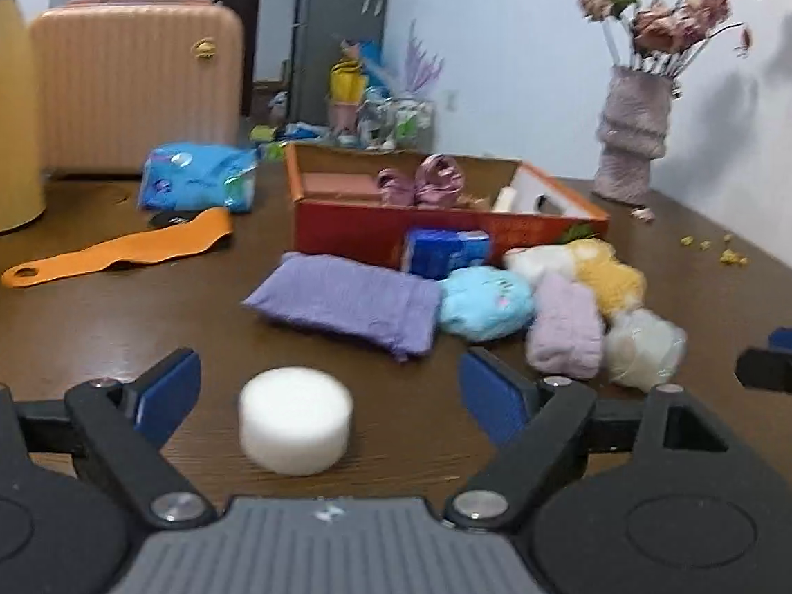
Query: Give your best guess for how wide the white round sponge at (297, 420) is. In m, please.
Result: It's about 0.058 m across.
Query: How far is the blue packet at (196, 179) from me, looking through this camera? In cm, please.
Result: Somewhere near 56.1 cm.
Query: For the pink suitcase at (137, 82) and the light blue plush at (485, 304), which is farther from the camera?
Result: The pink suitcase, it's more distant.
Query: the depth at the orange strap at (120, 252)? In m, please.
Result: About 0.452 m.
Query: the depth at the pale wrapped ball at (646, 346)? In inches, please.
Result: I'd say 11.9 in.
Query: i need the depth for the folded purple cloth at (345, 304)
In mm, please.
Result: Depth: 373 mm.
